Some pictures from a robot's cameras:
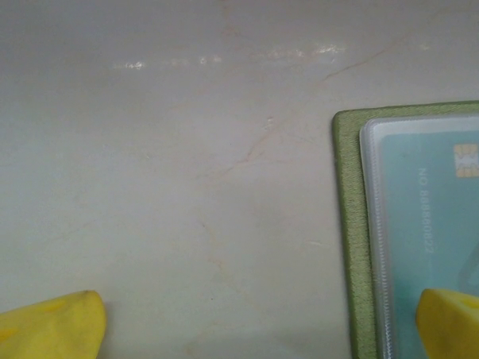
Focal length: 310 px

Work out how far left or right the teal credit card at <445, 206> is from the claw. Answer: right: 60 millimetres
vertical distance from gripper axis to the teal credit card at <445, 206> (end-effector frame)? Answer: up: 24 millimetres
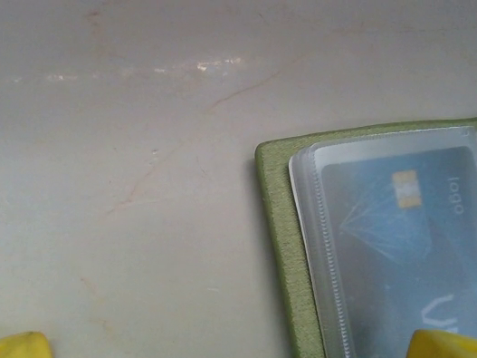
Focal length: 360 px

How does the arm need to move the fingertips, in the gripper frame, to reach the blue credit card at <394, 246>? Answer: right: 49 millimetres, up: 19 millimetres and forward: 22 millimetres
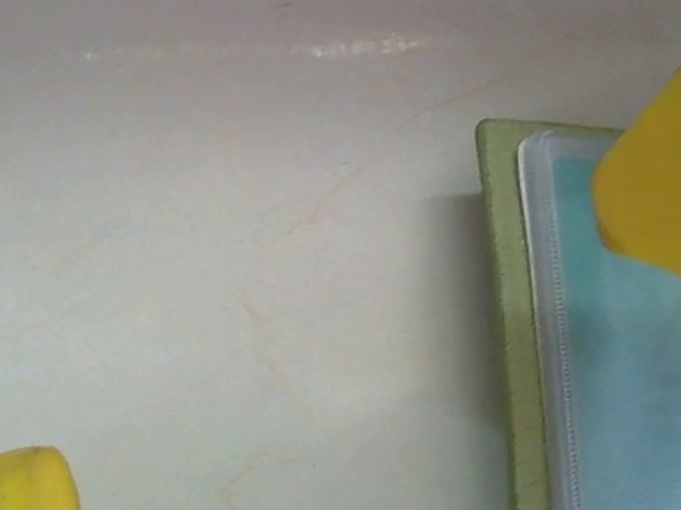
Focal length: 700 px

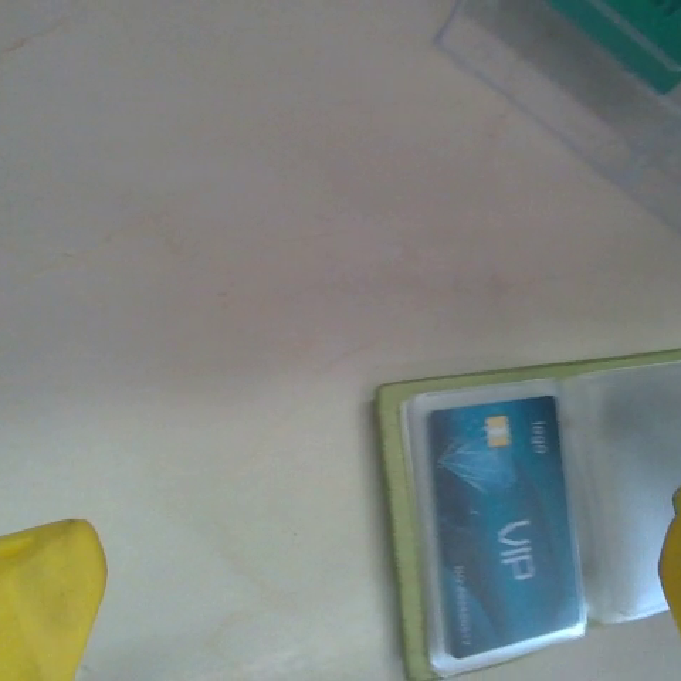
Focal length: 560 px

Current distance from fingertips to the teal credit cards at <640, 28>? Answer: 222 millimetres
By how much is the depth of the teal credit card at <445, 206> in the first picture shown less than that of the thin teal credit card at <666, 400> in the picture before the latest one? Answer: 58 millimetres
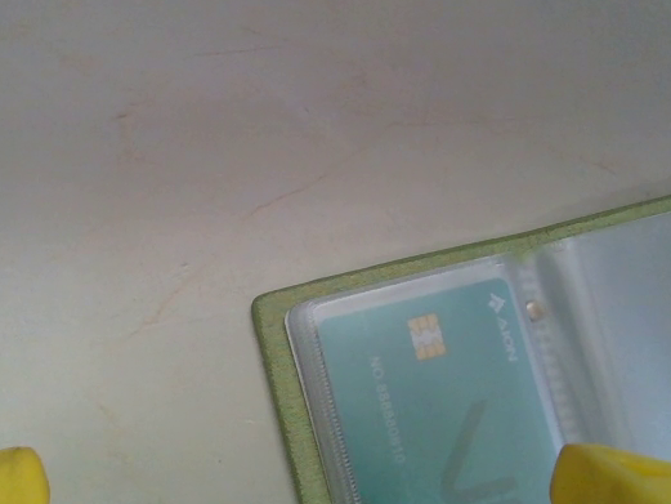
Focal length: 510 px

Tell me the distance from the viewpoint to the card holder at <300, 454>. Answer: 131 millimetres
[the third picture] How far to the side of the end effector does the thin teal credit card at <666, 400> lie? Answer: right: 57 millimetres
